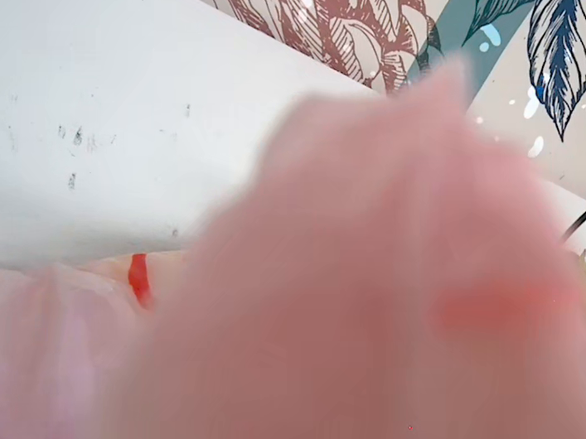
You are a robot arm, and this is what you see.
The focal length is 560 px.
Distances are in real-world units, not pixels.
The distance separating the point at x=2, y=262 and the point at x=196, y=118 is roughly 186 mm.
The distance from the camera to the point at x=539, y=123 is 667 mm.
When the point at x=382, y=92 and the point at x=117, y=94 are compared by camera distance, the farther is the point at x=382, y=92.
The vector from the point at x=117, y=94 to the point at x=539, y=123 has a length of 480 mm.
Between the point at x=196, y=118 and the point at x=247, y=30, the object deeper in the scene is the point at x=247, y=30.
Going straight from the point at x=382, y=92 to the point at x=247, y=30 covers 159 mm.
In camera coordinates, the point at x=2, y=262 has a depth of 331 mm.
